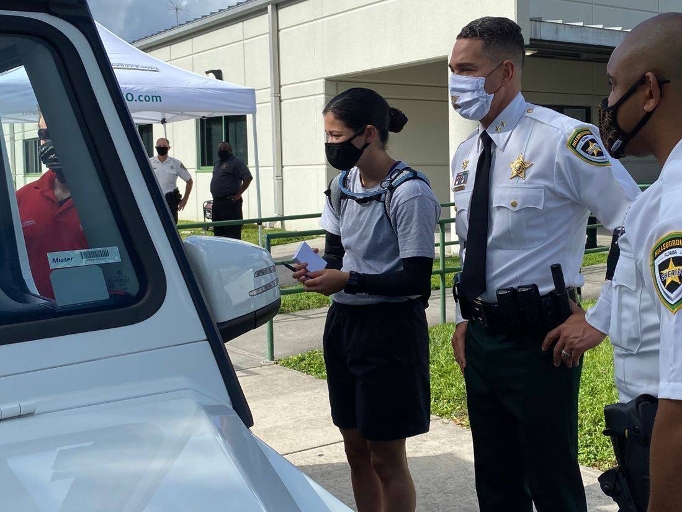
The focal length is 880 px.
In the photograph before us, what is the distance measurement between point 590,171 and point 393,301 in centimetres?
90

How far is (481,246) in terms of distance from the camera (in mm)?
3010

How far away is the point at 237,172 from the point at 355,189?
32.5 feet

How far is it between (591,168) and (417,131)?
45.1 ft

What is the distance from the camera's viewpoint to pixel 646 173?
19.3m

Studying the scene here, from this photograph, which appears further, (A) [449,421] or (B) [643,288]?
(A) [449,421]

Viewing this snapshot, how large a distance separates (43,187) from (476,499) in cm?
300

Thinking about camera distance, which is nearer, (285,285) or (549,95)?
(285,285)

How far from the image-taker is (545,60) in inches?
694

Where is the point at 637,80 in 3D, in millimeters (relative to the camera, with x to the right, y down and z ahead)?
(620, -366, 1781)

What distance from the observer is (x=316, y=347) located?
7954 mm

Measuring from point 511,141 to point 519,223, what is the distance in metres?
0.31

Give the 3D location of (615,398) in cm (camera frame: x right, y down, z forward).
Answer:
(169, 88, 533)

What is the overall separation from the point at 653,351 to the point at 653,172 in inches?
730

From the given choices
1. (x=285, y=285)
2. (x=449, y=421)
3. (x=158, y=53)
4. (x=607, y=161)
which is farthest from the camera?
(x=158, y=53)

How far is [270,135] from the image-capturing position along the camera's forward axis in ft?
60.0

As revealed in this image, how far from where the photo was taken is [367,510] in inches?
144

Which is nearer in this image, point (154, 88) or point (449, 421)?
point (449, 421)

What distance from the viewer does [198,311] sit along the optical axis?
191 centimetres

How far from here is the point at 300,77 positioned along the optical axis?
56.5 ft

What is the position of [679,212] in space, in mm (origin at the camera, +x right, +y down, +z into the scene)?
(632, -80, 1594)

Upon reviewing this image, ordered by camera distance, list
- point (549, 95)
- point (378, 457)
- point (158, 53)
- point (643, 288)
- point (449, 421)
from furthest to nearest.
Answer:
1. point (158, 53)
2. point (549, 95)
3. point (449, 421)
4. point (378, 457)
5. point (643, 288)

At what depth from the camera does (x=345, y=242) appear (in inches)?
137
